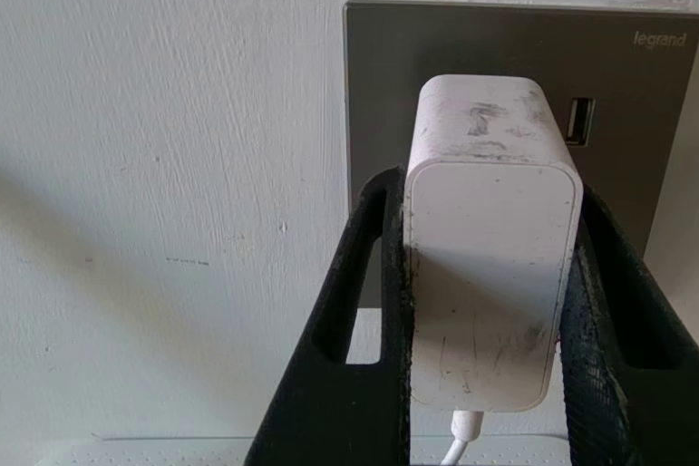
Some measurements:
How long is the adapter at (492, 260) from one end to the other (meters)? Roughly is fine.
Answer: 0.07 meters
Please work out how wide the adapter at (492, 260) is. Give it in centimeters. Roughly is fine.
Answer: 3 centimeters
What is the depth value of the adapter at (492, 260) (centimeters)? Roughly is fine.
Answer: 10 centimeters
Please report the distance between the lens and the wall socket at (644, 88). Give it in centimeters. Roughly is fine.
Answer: 15 centimeters
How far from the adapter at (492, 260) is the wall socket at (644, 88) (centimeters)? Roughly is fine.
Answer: 7 centimeters
